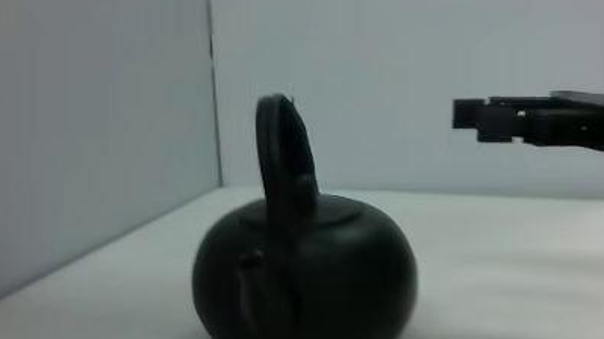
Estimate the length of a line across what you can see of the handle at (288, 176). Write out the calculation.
True size ≈ 7.8 cm
Edges: (276, 94), (296, 230)
Size in pixels = sqrt((296 - 276)^2 + (230 - 94)^2) = 137 px
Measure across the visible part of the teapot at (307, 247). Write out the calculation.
True size ≈ 11.7 cm
Edges: (225, 214), (415, 291)
Size in pixels = sqrt((415 - 225)^2 + (291 - 214)^2) = 205 px
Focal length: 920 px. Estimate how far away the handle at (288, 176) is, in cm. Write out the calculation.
Distance from the camera = focal length * true size / size in pixels = 920 * 7.8 / 137 = 52.4 cm
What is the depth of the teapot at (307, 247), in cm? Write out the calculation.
Distance from the camera = focal length * true size / size in pixels = 920 * 11.7 / 205 = 52.5 cm
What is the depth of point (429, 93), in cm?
88.8
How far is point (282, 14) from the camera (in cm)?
93.4
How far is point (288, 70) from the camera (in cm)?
94.5
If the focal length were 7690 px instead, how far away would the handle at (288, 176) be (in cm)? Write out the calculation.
Distance from the camera = focal length * true size / size in pixels = 7690 * 7.8 / 137 = 437.8 cm
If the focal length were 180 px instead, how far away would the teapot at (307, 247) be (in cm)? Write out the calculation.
Distance from the camera = focal length * true size / size in pixels = 180 * 11.7 / 205 = 10.3 cm
